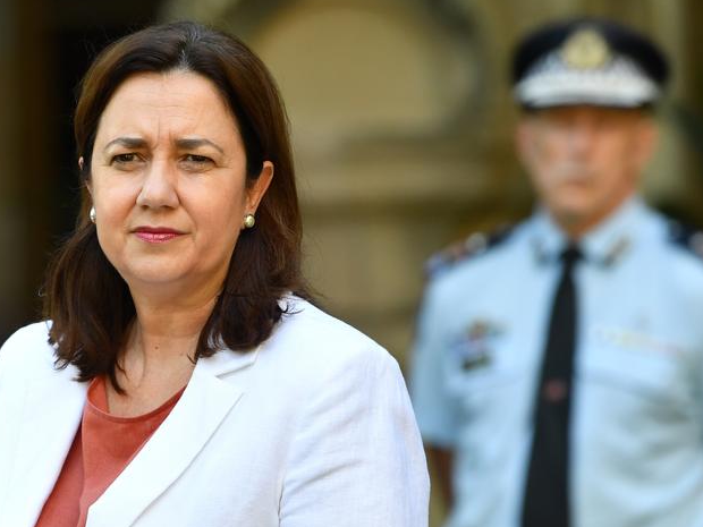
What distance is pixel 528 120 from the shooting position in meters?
10.4

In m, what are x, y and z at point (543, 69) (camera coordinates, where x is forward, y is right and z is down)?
(10.57, 0.53, -0.54)

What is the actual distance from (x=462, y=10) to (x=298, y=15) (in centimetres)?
62

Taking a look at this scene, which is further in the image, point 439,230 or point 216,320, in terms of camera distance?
point 439,230

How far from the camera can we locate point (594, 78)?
10398 mm

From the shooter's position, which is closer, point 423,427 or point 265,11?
point 423,427

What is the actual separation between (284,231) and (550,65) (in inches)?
192

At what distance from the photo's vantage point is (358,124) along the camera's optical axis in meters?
14.5

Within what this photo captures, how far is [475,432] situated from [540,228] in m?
0.67

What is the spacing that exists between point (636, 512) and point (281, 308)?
3679mm

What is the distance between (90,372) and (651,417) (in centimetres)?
364

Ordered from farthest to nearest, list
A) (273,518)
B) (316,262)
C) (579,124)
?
(316,262) → (579,124) → (273,518)

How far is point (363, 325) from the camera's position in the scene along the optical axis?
14.4 meters

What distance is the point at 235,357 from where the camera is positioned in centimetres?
546

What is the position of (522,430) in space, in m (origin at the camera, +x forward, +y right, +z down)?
(9.51, 0.43, 0.42)

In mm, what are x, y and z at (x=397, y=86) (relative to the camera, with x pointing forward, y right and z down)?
(14672, 177, -681)

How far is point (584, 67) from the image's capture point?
10468mm

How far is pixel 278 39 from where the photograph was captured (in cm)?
1445

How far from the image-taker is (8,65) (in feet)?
56.8

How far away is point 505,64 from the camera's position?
14.4 meters

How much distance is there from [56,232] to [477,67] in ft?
11.1

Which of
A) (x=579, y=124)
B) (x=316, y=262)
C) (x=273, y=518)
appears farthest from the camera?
(x=316, y=262)

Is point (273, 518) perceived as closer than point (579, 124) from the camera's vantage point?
Yes
